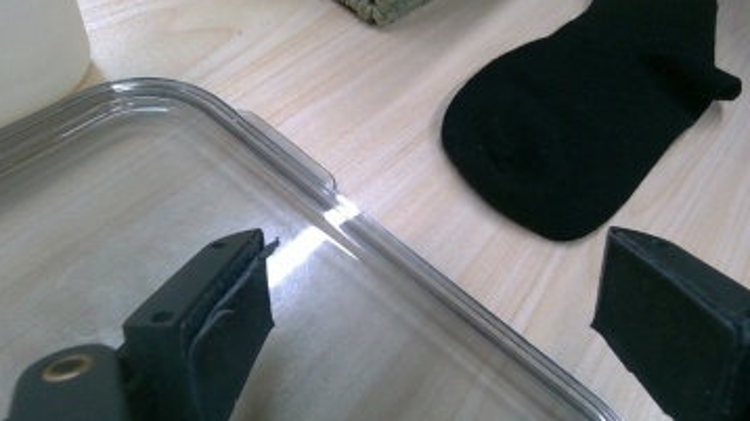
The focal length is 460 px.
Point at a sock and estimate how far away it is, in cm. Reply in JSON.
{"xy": [564, 122], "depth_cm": 19.3}
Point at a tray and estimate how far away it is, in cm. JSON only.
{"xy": [401, 388], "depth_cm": 12.4}
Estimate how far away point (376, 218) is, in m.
0.150
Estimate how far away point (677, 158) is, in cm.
20.4
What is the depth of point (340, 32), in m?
0.193
